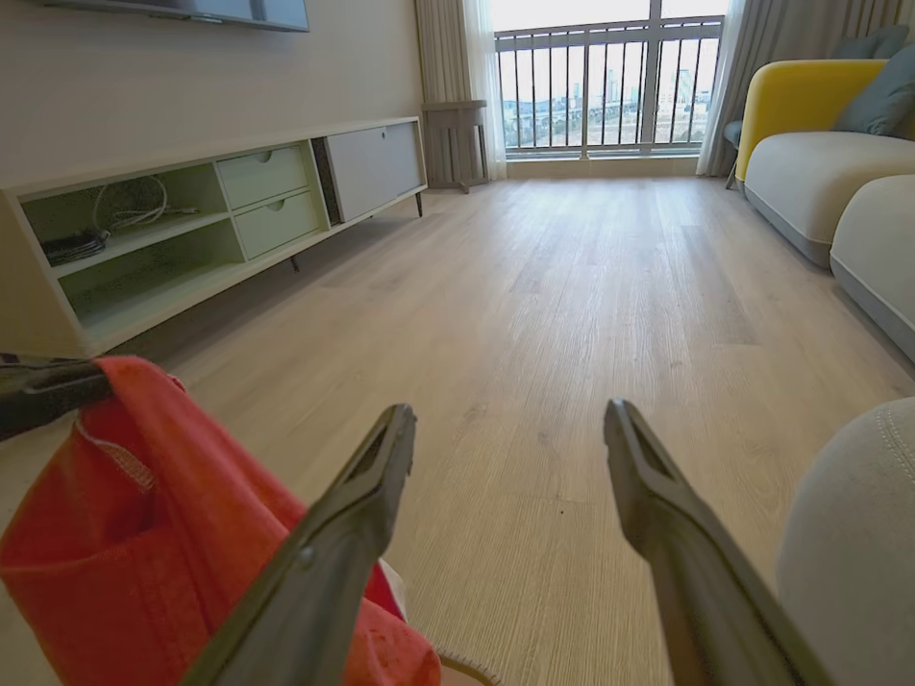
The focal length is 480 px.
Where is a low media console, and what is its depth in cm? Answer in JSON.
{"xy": [281, 189], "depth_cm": 161.0}
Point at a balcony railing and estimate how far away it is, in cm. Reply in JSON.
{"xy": [605, 82], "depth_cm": 351.4}
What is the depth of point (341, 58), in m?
2.50
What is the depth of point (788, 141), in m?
2.06
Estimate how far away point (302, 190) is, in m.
1.72
